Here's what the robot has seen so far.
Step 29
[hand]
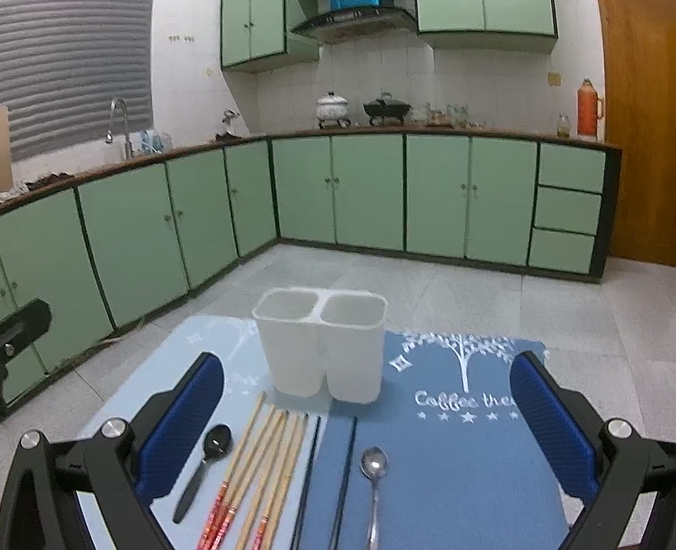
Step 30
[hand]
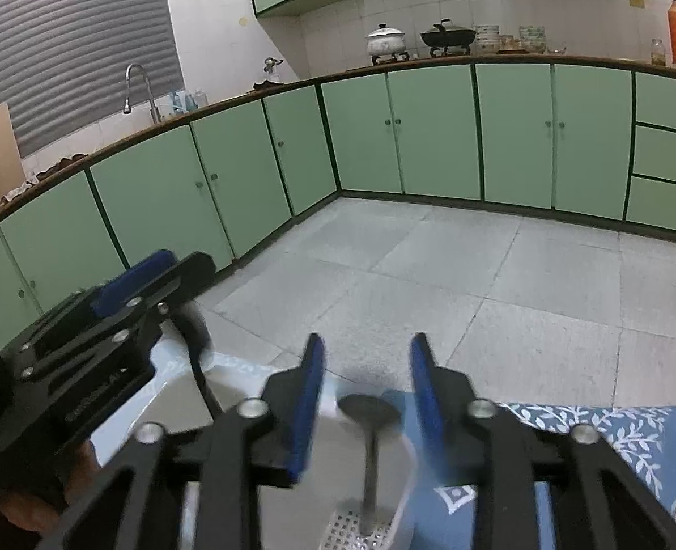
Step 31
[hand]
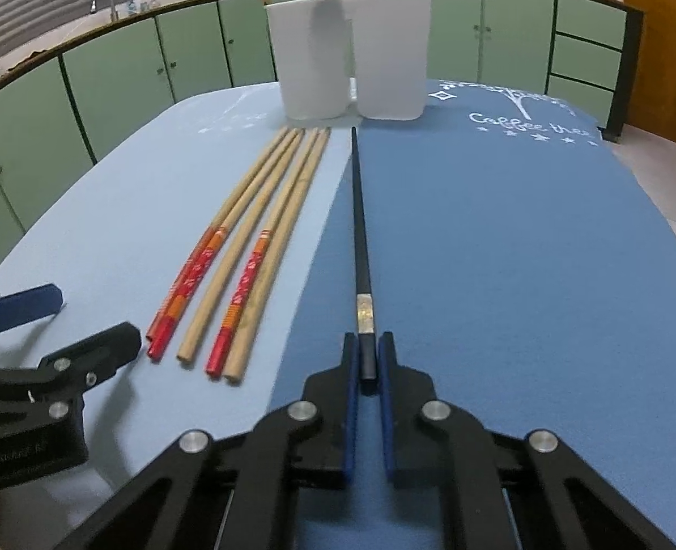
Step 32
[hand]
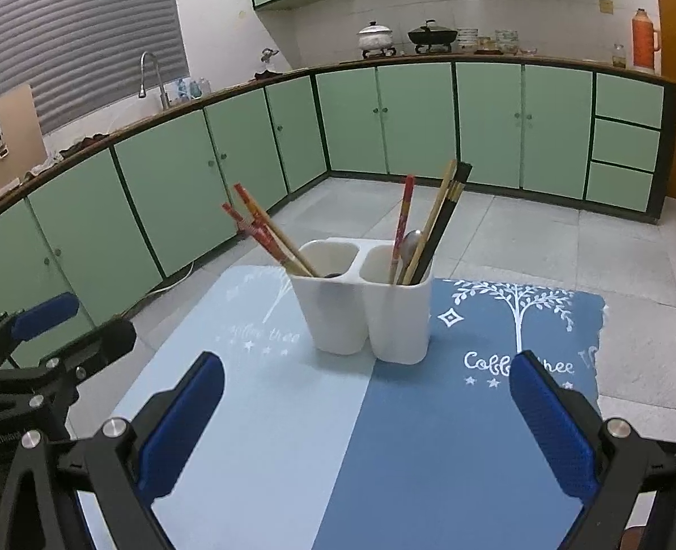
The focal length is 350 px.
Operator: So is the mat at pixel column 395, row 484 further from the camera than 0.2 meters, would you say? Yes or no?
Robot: yes
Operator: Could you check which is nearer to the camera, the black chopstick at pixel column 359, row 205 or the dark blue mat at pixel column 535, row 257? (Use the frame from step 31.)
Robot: The dark blue mat is the nearer one.
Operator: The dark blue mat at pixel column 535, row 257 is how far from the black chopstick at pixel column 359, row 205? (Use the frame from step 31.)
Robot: My estimate is 0.10 meters.
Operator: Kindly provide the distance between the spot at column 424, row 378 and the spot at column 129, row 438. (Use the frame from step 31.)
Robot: I'd say 0.12 meters.
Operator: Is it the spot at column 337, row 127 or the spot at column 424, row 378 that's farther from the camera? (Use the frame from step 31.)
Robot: That would be the spot at column 337, row 127.
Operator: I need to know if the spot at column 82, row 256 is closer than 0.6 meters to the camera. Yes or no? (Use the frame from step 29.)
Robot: no
